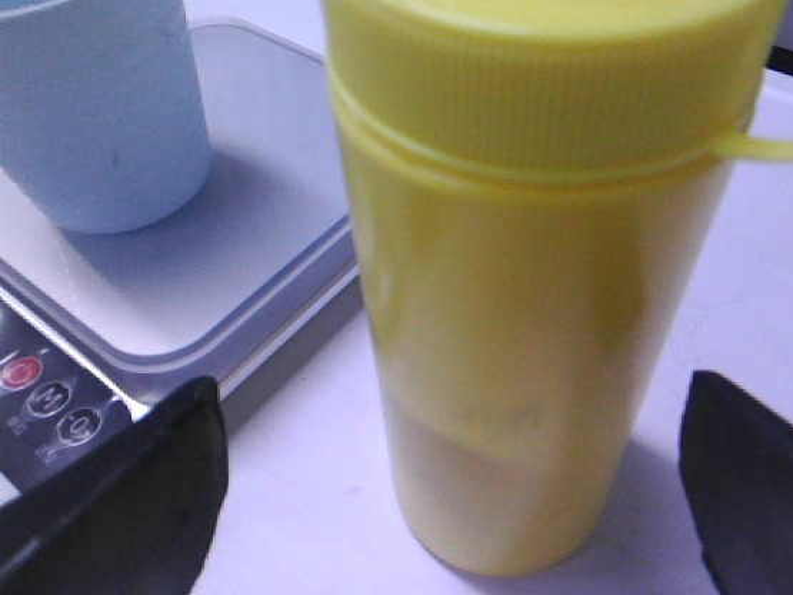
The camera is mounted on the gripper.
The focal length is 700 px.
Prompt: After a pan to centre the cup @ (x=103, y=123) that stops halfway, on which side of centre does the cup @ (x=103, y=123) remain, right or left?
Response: left

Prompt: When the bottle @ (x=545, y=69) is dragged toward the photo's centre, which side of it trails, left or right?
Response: right

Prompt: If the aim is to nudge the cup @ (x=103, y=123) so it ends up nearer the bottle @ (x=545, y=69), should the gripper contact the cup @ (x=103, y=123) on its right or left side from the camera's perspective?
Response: left

